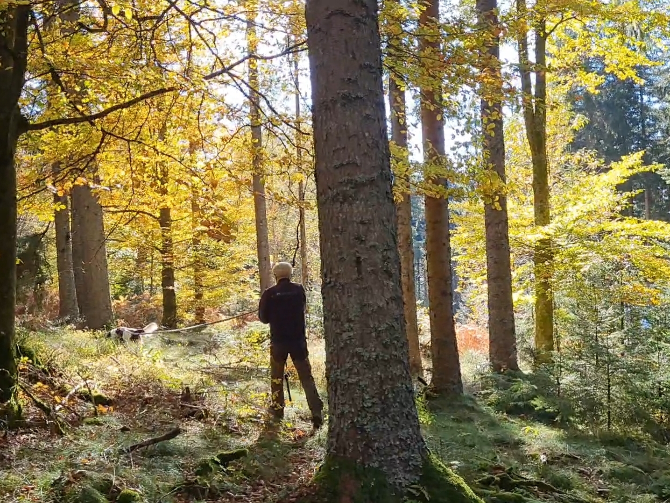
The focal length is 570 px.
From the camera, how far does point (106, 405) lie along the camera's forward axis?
6.23 m

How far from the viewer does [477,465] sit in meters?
5.02

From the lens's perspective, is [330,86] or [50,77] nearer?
[330,86]

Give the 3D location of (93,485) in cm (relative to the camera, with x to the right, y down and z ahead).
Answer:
(-160, 155, 387)

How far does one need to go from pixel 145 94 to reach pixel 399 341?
4.94m

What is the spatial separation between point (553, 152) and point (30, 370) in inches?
669

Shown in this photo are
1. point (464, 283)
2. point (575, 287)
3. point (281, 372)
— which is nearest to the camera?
point (281, 372)

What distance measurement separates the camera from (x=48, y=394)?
19.2 feet

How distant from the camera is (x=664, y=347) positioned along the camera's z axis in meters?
8.03

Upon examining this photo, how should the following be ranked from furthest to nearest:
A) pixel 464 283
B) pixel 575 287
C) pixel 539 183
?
pixel 464 283 > pixel 539 183 > pixel 575 287

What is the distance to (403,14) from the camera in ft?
19.1

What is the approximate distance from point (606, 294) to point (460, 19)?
15.1ft

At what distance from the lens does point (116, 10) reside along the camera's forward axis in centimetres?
521

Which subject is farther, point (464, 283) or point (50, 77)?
point (464, 283)

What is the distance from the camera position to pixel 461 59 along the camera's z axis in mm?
5996

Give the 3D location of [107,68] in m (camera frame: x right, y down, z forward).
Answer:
(-2.60, -2.10, 6.69)

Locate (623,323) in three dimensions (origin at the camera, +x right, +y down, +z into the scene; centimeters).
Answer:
(447, 111, 862)

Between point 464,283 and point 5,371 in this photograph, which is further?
point 464,283

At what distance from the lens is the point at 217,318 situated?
20.2 metres

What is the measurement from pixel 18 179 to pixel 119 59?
371cm

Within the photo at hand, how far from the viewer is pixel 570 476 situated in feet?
17.1

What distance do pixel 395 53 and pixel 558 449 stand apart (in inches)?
183

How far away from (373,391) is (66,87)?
235 inches
